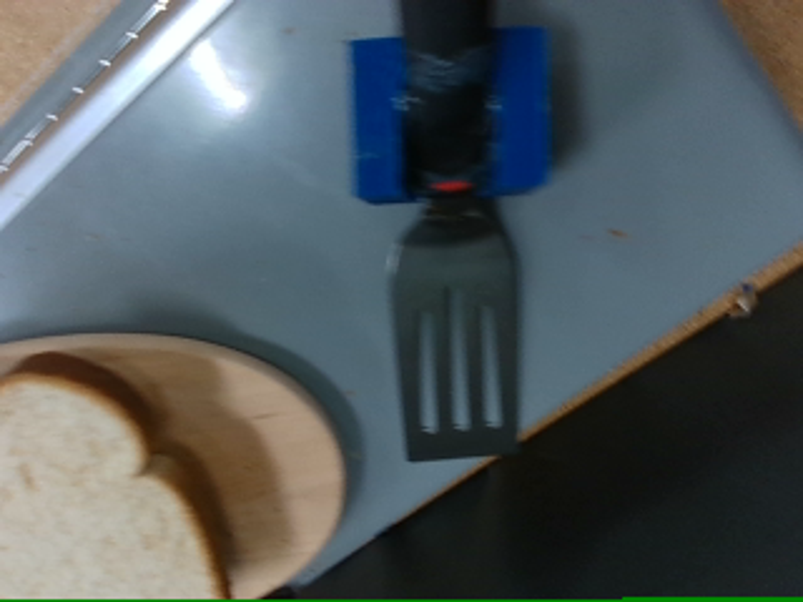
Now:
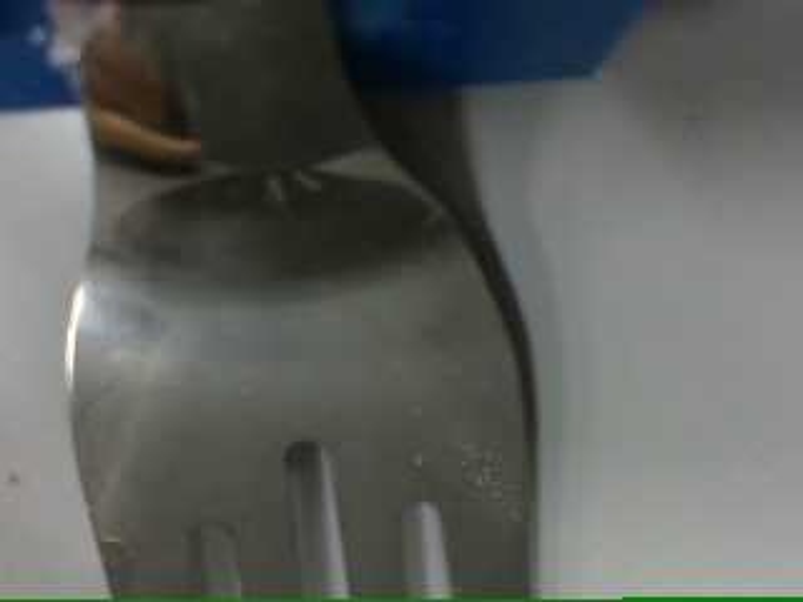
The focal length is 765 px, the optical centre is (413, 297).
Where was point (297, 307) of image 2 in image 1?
[435, 251]
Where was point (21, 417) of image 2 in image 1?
[349, 285]
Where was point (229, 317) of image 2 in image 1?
[414, 254]
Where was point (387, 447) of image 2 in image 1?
[460, 294]
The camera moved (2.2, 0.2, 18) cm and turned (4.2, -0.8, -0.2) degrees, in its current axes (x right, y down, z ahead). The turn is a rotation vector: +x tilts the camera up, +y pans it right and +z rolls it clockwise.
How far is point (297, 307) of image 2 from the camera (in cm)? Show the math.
Same point in image 1: (435, 251)
Lens distortion: small
Without the rotation = (435, 251) rotated by (-4.2, 0.8, 0.2) degrees = (446, 307)
Shift in x = 446 - 297 = 149 px
Pixels from centre = 446 - 413 = 33 px
Depth = (focal length * move right - pixels from centre * move ahead) / shift = (765 * 2.2 - 33 * 18) / 149 = (1683 - 594) / 149 = 1089 / 149 = 7.3 cm
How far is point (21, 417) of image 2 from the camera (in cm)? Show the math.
Same point in image 1: (349, 285)
Lens distortion: small
Without the rotation = (349, 285) rotated by (-4.2, 0.8, 0.2) degrees = (360, 341)
Shift in x = 360 - 21 = 339 px
Pixels from centre = 360 - 413 = -53 px
Depth = (focal length * move right - pixels from centre * move ahead) / shift = (765 * 2.2 - (-53) * 18) / 339 = (1683 - (-954)) / 339 = 2637 / 339 = 7.8 cm
